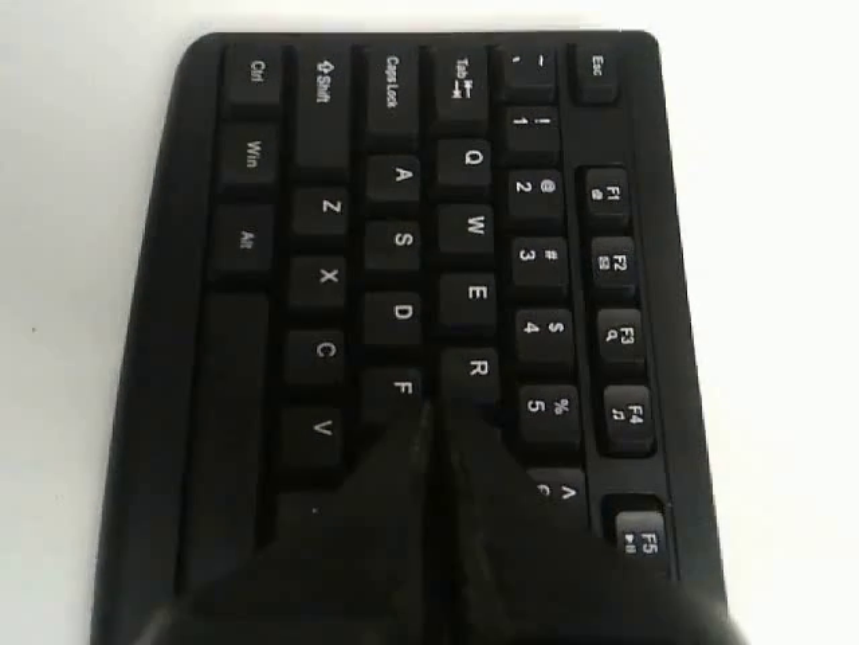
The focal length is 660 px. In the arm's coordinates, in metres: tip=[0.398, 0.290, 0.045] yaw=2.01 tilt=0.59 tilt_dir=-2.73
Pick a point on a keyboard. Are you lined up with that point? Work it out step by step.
Keyboard: pixel (397, 221)
Where the gripper would land: (429, 474)
Gap right in the image ≈ -0.009 m
Gap up in the image ≈ 0.064 m
Image right, in the arm's axes = (cos(yaw), sin(yaw)) = (cos(2.01), sin(2.01)) = (-0.425, 0.905)
Image up, in the arm's axes = (-sin(yaw), cos(yaw)) = (-0.905, -0.425)
Move = gap right × image right + gap up × image up = -0.009 × (-0.425, 0.905) + 0.064 × (-0.905, -0.425) = (-0.054, -0.035) m
Goal = tip + move = (0.398, 0.290) + (-0.054, -0.035) = (0.344, 0.255) m
Distance to move = √((-0.054)² + (-0.035)²) = 0.064 m
Lined up (within 0.02 m)? 0.064 ≥ 0.02, so no
